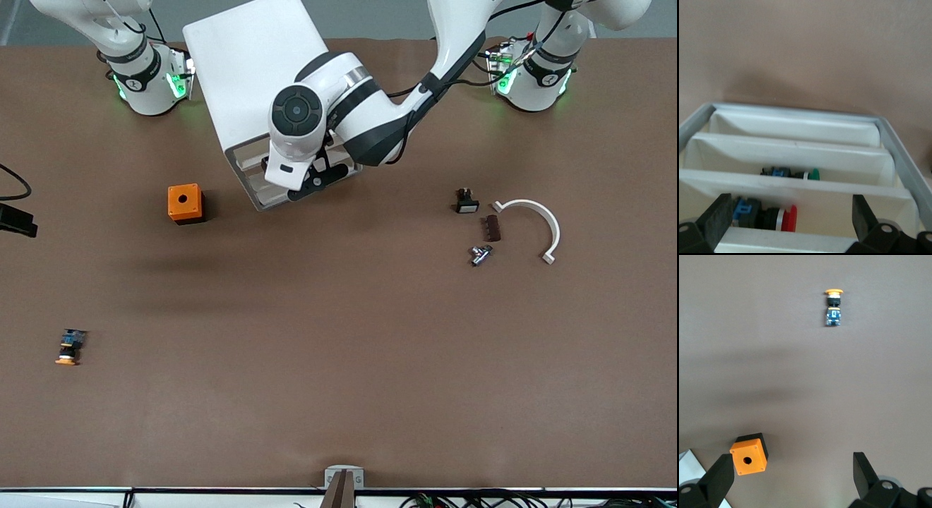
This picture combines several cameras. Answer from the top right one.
TCP approach distance the drawer near column 793, row 124: 16.0 centimetres
vertical aim offset for the drawer near column 793, row 124, gripper frame: up by 5.5 centimetres
